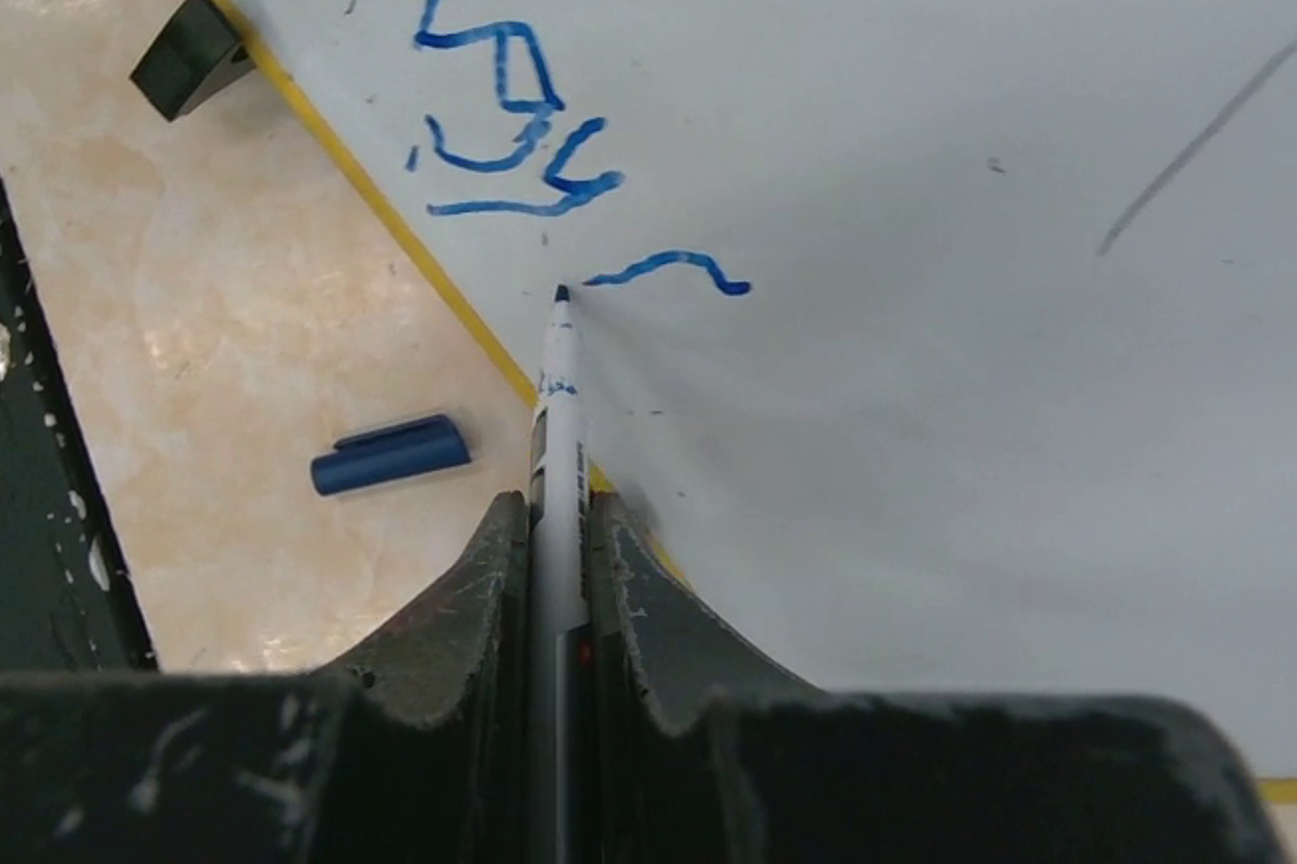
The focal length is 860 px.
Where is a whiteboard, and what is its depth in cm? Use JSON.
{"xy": [1019, 430], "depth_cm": 14.7}
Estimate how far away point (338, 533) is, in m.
0.239
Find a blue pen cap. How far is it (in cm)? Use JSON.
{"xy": [390, 453], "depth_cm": 22.9}
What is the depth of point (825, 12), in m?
0.128
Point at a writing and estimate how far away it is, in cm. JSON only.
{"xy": [509, 98], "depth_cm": 16.7}
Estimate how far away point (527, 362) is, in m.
0.205
